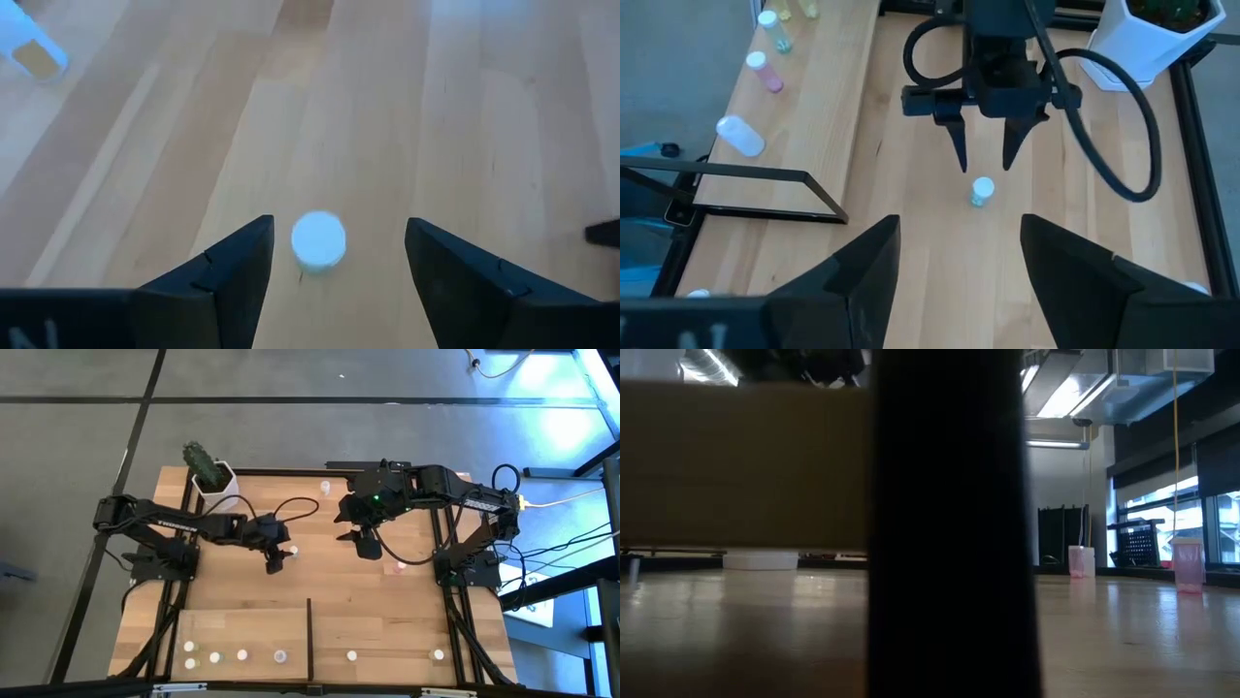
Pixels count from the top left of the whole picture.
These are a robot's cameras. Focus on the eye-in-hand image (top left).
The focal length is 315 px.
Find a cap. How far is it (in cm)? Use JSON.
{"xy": [317, 241], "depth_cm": 15.0}
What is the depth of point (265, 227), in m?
0.091
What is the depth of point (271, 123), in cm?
24.7
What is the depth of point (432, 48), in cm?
28.3
